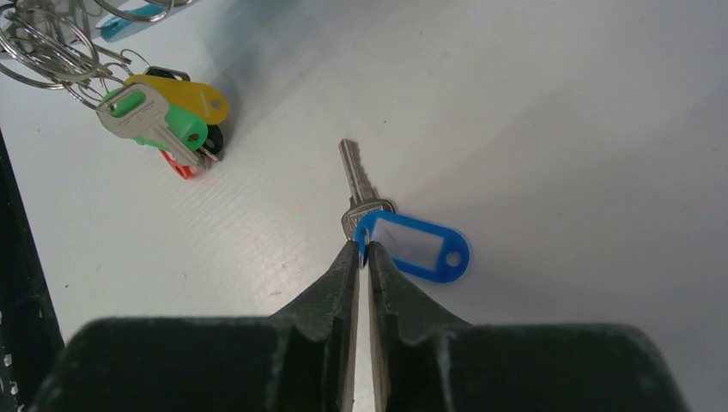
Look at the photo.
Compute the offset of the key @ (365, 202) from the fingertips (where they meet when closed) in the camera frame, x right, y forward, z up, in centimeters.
(0.1, 1.7, 1.9)
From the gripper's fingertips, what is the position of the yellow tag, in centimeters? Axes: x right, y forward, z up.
(-8.2, 2.8, 7.0)
